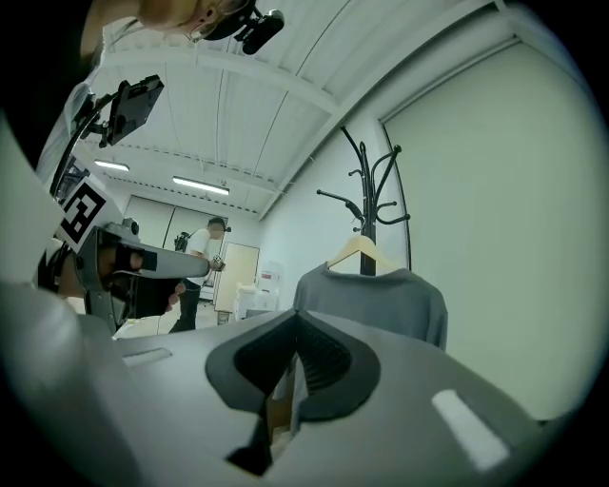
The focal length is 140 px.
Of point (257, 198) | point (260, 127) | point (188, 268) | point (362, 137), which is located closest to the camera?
point (188, 268)

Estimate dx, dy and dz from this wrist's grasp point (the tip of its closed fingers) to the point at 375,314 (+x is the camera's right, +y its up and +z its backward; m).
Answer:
(0.177, -0.120, -0.194)

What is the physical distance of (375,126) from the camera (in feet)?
3.214

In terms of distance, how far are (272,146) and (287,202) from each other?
1007mm

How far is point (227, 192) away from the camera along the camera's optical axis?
8.603 ft

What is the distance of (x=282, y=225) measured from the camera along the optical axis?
2.650 metres

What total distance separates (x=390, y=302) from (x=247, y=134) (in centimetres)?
240.1

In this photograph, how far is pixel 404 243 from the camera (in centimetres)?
77.8

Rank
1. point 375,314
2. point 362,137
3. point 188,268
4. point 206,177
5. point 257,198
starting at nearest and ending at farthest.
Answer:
point 188,268 < point 375,314 < point 362,137 < point 206,177 < point 257,198

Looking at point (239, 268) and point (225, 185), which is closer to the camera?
point (225, 185)

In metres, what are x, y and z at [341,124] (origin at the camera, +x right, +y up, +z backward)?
(0.445, 1.408, -1.407)

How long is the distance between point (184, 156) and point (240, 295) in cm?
281.6

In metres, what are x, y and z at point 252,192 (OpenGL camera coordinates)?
(-1.243, 1.197, -3.281)

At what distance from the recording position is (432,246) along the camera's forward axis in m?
0.638

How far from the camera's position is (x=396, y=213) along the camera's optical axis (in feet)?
2.741

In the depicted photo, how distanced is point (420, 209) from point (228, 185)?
3.523 meters

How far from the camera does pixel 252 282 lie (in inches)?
141.28

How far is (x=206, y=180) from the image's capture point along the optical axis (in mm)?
2782

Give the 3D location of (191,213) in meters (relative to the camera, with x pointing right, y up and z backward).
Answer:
(-3.377, 0.855, -3.652)

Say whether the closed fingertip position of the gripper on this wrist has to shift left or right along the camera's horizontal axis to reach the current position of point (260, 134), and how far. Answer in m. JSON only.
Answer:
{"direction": "left", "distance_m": 0.605}

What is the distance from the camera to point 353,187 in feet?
3.656

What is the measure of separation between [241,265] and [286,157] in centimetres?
285.4

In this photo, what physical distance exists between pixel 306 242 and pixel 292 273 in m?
0.465

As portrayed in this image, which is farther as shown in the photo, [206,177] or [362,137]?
[206,177]

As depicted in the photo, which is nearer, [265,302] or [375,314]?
[375,314]

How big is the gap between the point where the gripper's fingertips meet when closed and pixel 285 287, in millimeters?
1894

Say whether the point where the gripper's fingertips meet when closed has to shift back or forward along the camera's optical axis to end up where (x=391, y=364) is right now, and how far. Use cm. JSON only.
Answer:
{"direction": "back", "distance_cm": 5.8}
